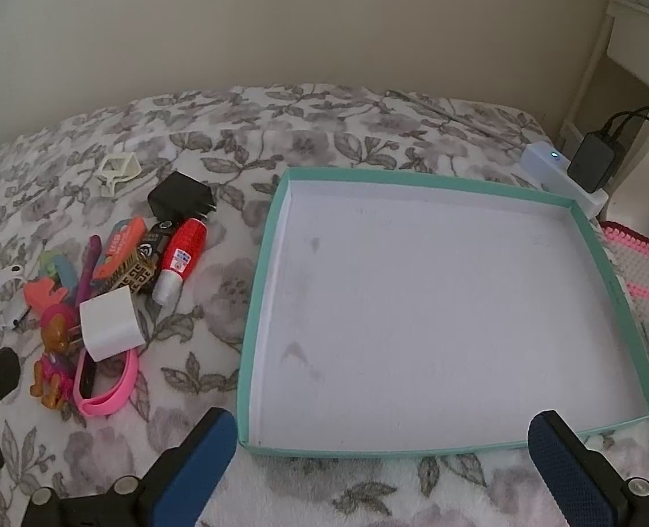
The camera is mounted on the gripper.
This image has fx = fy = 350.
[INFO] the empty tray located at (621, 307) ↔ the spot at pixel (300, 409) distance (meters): 0.27
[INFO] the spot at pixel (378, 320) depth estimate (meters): 0.24
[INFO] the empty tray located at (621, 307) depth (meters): 0.21
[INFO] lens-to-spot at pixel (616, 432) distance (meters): 0.17
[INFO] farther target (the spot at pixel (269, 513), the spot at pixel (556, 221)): spot at pixel (556, 221)
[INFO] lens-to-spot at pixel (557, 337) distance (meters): 0.22
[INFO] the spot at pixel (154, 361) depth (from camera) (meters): 0.22
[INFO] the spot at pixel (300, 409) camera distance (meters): 0.20
